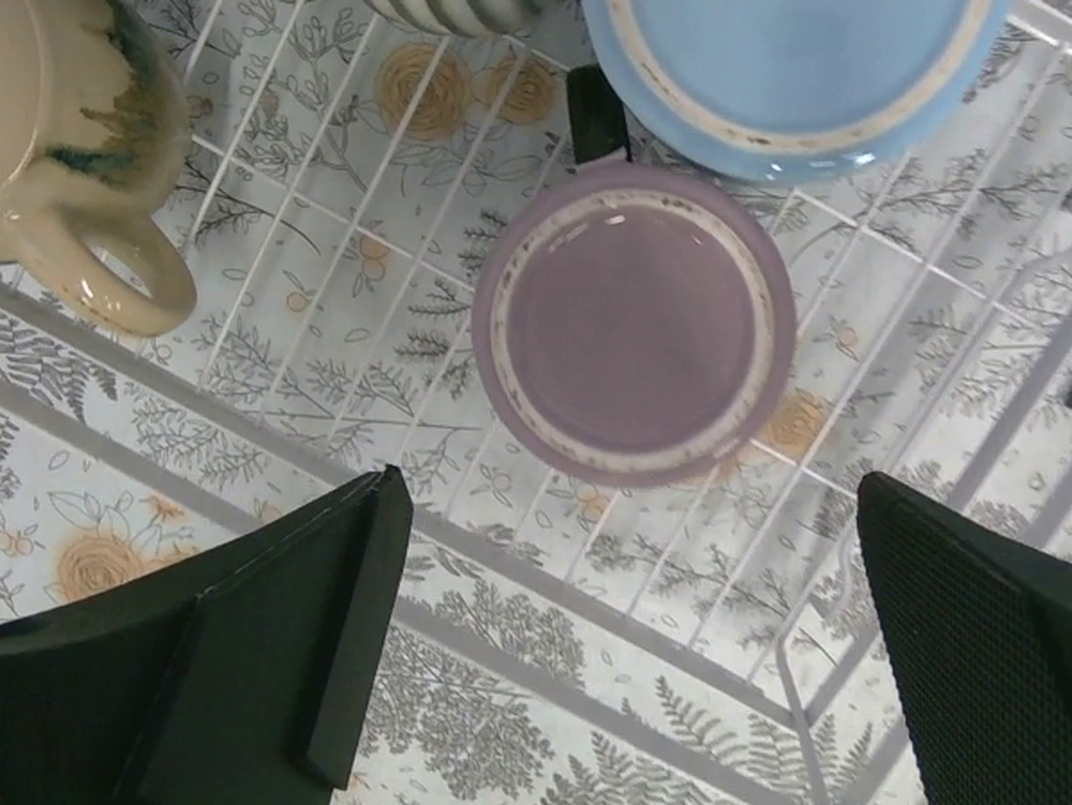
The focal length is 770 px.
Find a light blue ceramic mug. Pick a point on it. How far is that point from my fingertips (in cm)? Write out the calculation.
Where the fingertips would meet: at (628, 480), depth ≈ 14.9 cm
Light blue ceramic mug: at (791, 52), depth ≈ 17.9 cm
Ahead = object depth − fingertip depth = 17.9 − 14.9 = 3.0 cm
Right of the fingertips ≈ 3.7 cm
Down from the fingertips ≈ -9.6 cm
Distance = √(ahead² + right² + down²) = √(3.0² + 3.7² + (-9.6)²) = 10.7 cm
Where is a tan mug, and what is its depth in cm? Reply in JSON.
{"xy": [31, 106], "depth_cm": 20.4}
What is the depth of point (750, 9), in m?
0.178
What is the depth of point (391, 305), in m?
0.325
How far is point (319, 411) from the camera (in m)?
0.335
